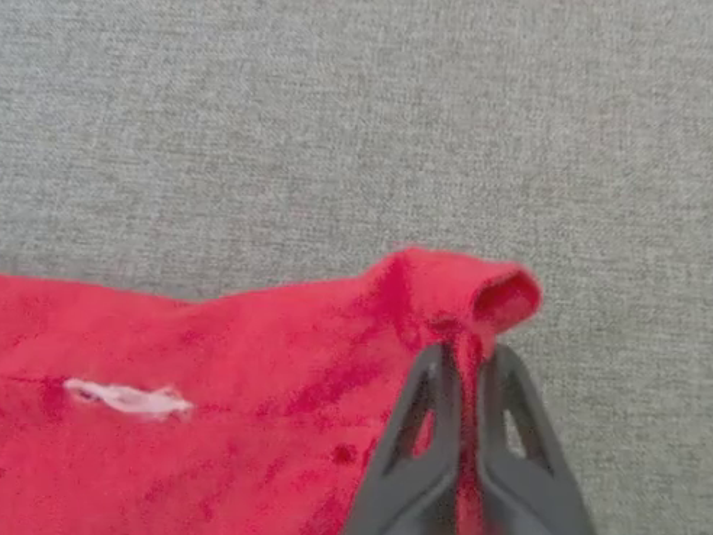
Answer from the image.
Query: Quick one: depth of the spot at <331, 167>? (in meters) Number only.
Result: 0.173
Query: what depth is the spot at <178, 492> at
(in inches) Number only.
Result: 5.6
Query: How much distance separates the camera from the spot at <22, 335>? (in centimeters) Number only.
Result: 15.9
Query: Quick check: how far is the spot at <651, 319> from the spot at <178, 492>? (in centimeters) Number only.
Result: 10.4
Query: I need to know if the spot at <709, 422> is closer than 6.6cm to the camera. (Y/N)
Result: N
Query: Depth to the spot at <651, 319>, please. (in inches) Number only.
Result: 6.0
